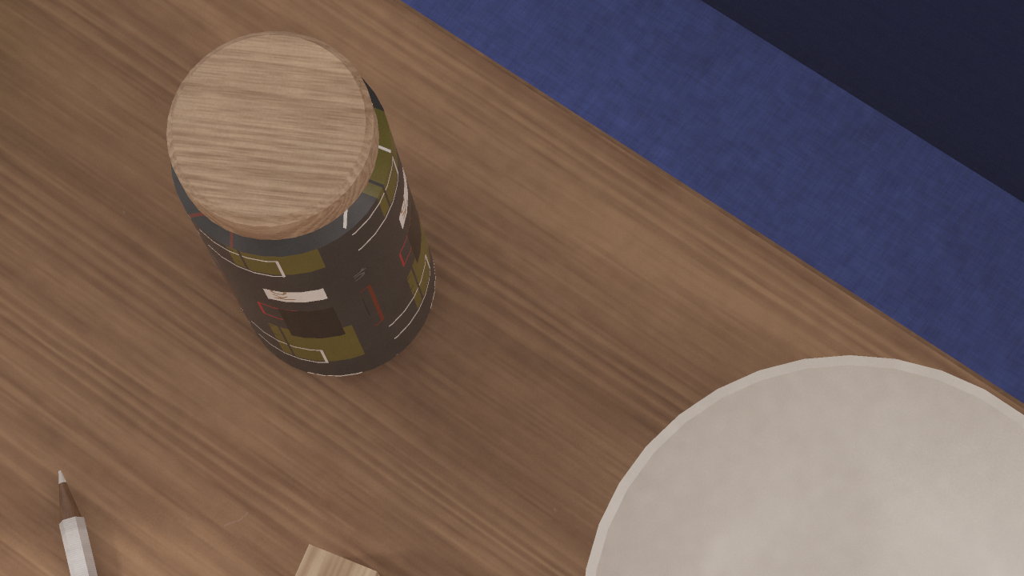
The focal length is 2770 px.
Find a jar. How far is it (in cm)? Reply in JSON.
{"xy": [302, 201], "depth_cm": 73.5}
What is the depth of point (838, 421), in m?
0.83
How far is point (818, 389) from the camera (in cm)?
81.8
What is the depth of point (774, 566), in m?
0.84
